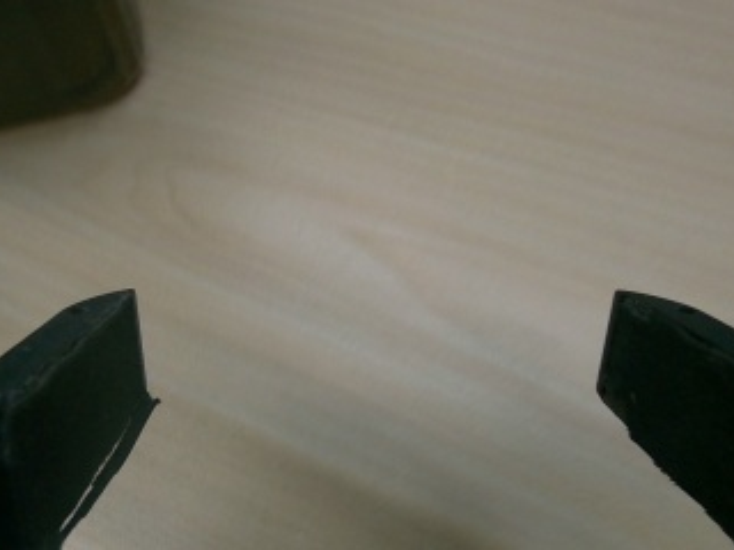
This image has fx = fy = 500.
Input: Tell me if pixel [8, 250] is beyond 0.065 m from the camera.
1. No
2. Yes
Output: 2
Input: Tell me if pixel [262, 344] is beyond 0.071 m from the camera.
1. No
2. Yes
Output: 2
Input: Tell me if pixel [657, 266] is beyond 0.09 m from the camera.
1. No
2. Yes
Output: 2
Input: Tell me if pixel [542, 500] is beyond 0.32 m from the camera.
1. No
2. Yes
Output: 1
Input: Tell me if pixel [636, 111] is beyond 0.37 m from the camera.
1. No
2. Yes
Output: 1
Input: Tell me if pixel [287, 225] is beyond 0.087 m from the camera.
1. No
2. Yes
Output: 2
